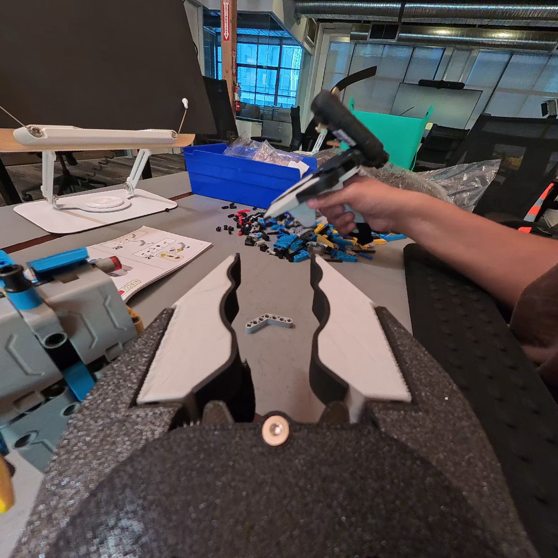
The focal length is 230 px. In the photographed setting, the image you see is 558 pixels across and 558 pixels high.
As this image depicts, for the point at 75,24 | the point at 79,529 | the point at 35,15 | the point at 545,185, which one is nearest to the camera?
the point at 79,529

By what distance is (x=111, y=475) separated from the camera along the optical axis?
4.5 centimetres

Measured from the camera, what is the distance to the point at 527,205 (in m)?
0.975

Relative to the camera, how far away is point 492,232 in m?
0.315

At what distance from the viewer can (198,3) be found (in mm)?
4222

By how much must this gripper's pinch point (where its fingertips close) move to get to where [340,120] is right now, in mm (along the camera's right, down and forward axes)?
(79, -189, 147)

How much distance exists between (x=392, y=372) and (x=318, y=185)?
0.965ft

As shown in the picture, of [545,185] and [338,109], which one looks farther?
[545,185]

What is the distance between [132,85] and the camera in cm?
36.7

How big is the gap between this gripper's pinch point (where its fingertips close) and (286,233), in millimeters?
296

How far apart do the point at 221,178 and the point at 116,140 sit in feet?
0.749

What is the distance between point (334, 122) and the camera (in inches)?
11.92

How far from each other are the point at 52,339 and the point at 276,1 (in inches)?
253.40

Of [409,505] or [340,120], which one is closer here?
[409,505]

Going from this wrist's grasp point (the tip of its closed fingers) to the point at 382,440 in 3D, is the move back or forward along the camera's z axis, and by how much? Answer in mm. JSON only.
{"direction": "back", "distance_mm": 103}

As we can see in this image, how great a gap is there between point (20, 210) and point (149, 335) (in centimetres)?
51.9

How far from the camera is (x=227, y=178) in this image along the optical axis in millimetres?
538

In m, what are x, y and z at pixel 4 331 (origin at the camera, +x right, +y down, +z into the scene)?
(-0.099, 0.019, 0.084)

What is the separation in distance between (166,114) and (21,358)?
469mm

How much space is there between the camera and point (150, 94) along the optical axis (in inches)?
15.31

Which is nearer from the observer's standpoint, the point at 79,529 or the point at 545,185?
the point at 79,529

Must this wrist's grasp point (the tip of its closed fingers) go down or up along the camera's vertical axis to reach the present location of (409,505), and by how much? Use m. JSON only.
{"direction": "down", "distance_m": 0.055}

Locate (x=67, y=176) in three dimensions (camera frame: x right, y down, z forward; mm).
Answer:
(-1854, -896, 2053)

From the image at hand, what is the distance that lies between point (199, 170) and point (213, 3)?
6309mm

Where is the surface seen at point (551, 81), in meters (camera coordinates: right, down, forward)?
(5.585, -4.048, 4.799)

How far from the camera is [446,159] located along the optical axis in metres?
2.817

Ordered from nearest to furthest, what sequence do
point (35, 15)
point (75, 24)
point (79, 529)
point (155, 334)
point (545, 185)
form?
point (79, 529), point (155, 334), point (35, 15), point (75, 24), point (545, 185)
